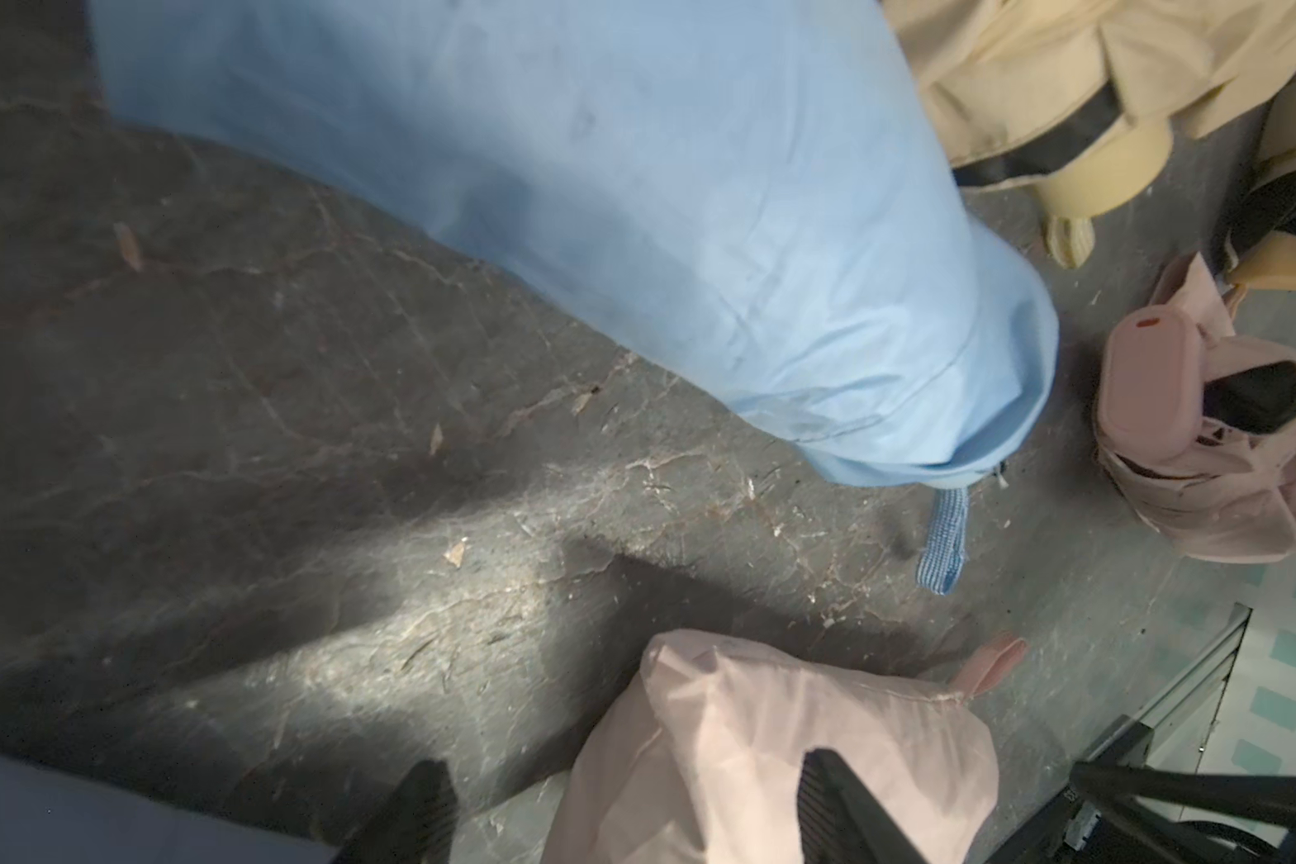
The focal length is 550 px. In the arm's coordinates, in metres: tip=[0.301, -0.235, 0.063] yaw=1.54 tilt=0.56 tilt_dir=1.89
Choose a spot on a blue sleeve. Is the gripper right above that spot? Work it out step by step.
Blue sleeve: at (679, 214)
Going straight down, the gripper lands at: (520, 651)
Gap right in the image ≈ 0.010 m
Gap up in the image ≈ 0.087 m
Image right, in the arm's axes = (cos(yaw), sin(yaw)) = (cos(1.54), sin(1.54)) = (0.031, 1.000)
Image up, in the arm's axes = (-sin(yaw), cos(yaw)) = (-1.000, 0.031)
Move = gap right · image right + gap up · image up = 0.010 · (0.031, 1.000) + 0.087 · (-1.000, 0.031) = (-0.087, 0.013) m
Target = tip + move = (0.301, -0.235) + (-0.087, 0.013) = (0.214, -0.222) m
Distance to move = √((-0.087)² + 0.013²) = 0.088 m
Lined up (within 0.02 m)? 0.088 ≥ 0.02, so no
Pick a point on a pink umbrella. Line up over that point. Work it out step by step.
Pink umbrella: at (1236, 448)
Going straight down, the gripper lands at: (520, 651)
Gap right in the image ≈ 0.261 m
Gap up in the image ≈ 0.028 m
Image right, in the arm's axes = (cos(yaw), sin(yaw)) = (cos(1.54), sin(1.54)) = (0.031, 1.000)
Image up, in the arm's axes = (-sin(yaw), cos(yaw)) = (-1.000, 0.031)
Move = gap right · image right + gap up · image up = 0.261 · (0.031, 1.000) + 0.028 · (-1.000, 0.031) = (-0.020, 0.262) m
Target = tip + move = (0.301, -0.235) + (-0.020, 0.262) = (0.281, 0.027) m
Distance to move = √((-0.020)² + 0.262²) = 0.263 m
Lined up before moving (within 0.02 m)? 0.263 ≥ 0.02, so no
